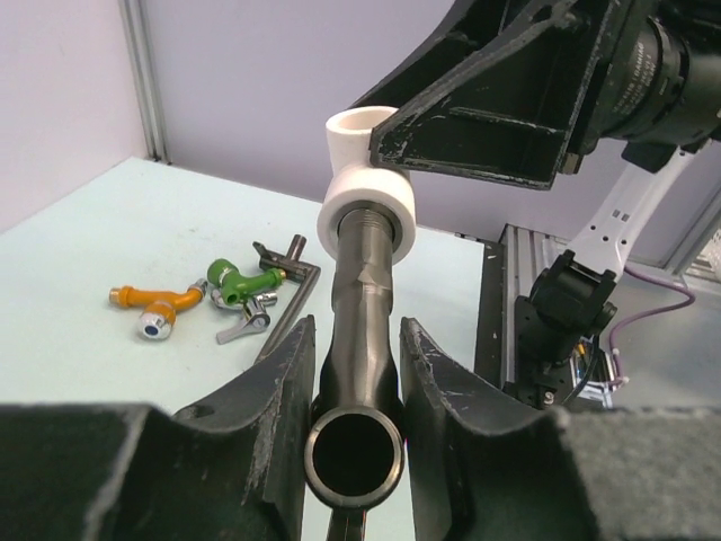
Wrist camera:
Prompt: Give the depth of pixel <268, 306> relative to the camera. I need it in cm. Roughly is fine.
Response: 59

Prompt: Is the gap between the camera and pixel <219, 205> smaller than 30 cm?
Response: No.

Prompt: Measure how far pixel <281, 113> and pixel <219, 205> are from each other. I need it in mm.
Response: 206

